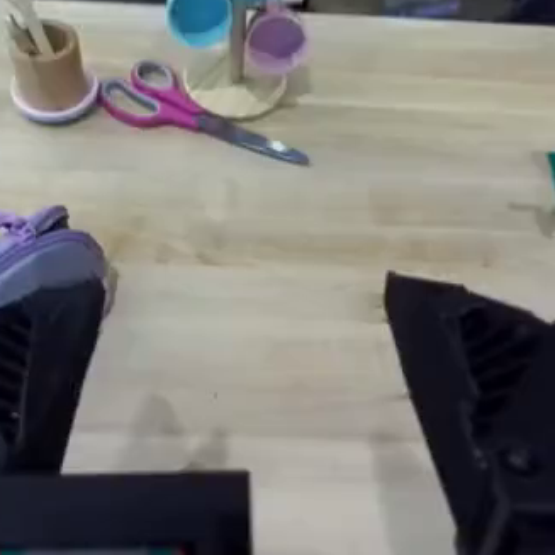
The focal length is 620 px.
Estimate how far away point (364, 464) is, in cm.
43.8
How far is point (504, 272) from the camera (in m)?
0.52
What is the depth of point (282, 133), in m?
0.58
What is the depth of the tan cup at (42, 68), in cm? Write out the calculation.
True size ≈ 5.6 cm
Endpoints: (16, 75), (80, 59)
Size in the image = sqrt((80 - 16)^2 + (75 - 59)^2) = 66 px
Depth = focal length * true size / size in the image = 620 * 5.6 / 66 = 52.6 cm
